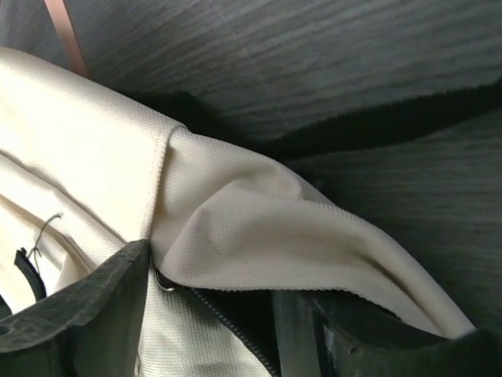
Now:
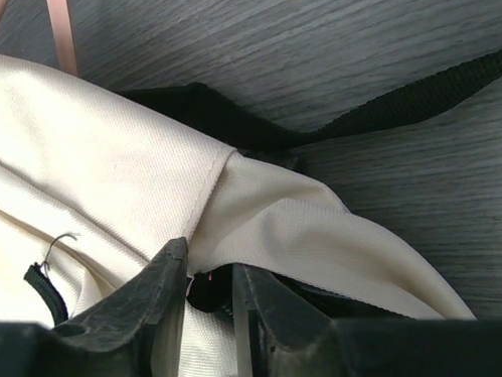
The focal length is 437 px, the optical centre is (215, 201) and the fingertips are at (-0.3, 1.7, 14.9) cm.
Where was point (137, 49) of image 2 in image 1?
[150, 35]
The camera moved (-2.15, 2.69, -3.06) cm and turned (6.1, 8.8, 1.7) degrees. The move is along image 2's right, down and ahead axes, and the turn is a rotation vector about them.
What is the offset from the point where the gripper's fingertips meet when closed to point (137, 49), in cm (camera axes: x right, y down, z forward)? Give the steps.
Same point in image 1: (150, 35)
Lens distortion: small
Corrected for the turn = (150, 35) rotated by (-6.1, -8.8, -1.7) degrees = (78, 85)
Parallax in x = 78 - 137 = -59 px
Pixels from centre = 78 - 215 = -137 px
Depth = (focal length * move right - pixels from centre * move ahead) / parallax = (437 * (-2.15) - (-137) * (-3.06)) / (-59) = (-939.55 - 419.22) / (-59) = -1358.77 / (-59) = 23.0 cm
Right of the camera = (x - centre x) * depth / focal length = (137 - 215) * 23.0 / 437 = -4.1 cm
Down from the camera = (y - centre y) * depth / focal length = (49 - 201) * 23.0 / 437 = -8.0 cm
Offset = (right, down, depth) - fingertips = (-4.1, -8.0, 23.0) - (-0.3, 1.7, 14.9) = (-3.8, -9.7, 8.1) cm
Would the fingertips close on that exact spot? no
